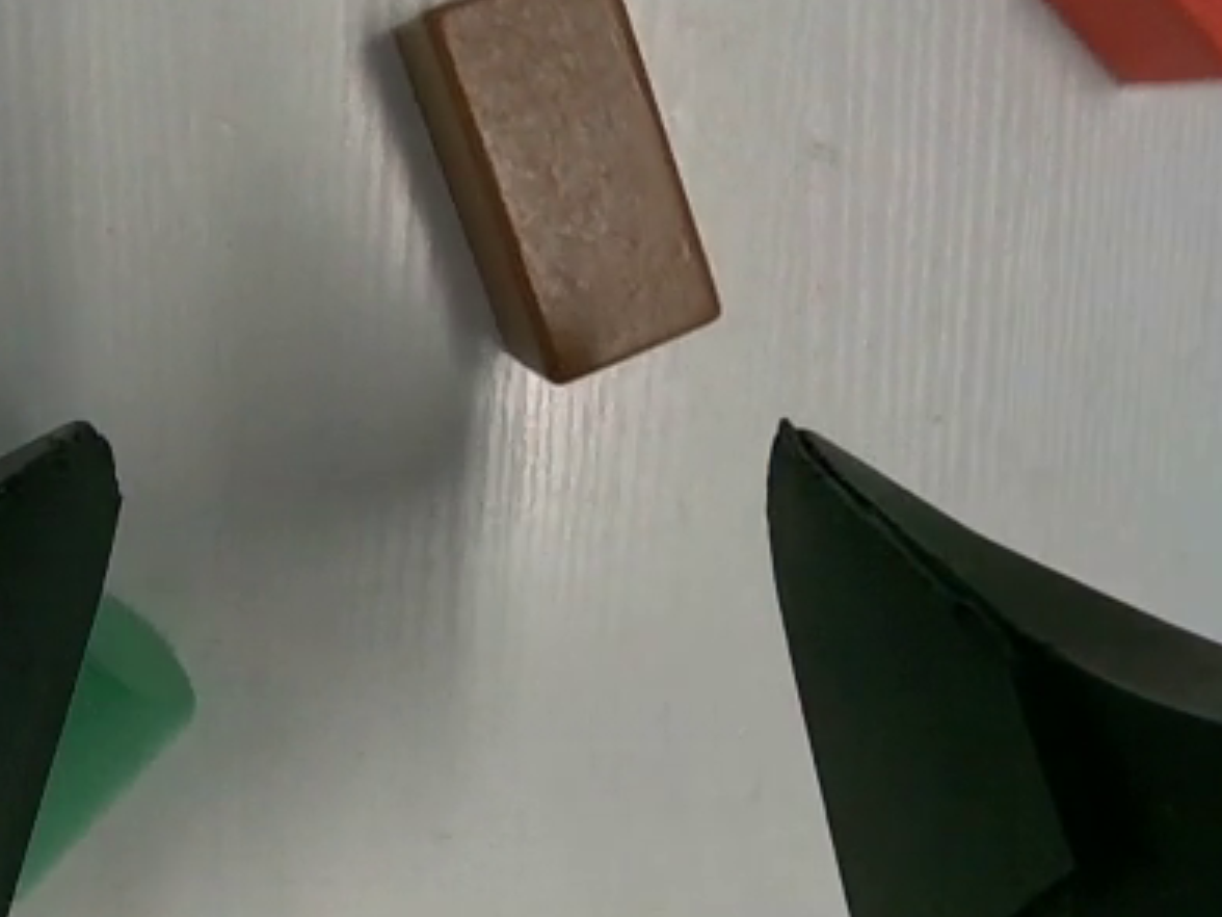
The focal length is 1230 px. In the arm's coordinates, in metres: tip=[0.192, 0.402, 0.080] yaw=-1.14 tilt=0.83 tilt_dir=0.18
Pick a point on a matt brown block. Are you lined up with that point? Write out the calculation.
Matt brown block: at (559, 163)
Where the gripper would land, going straight down: (358, 383)
Error right in the image: about 0.026 m
Error up in the image: about 0.037 m
Image right, in the arm's axes = (cos(yaw), sin(yaw)) = (cos(-1.14), sin(-1.14)) = (0.418, -0.909)
Image up, in the arm's axes = (-sin(yaw), cos(yaw)) = (0.909, 0.418)
Move = error right * image right + error up * image up = 0.026 * (0.418, -0.909) + 0.037 * (0.909, 0.418) = (0.045, -0.008) m
Goal = tip + move = (0.192, 0.402) + (0.045, -0.008) = (0.237, 0.394) m
Length of the move = sqrt(0.045^2 + (-0.008)^2) = 0.046 m
Lined up (within 0.02 m)? 0.046 >= 0.02, so no
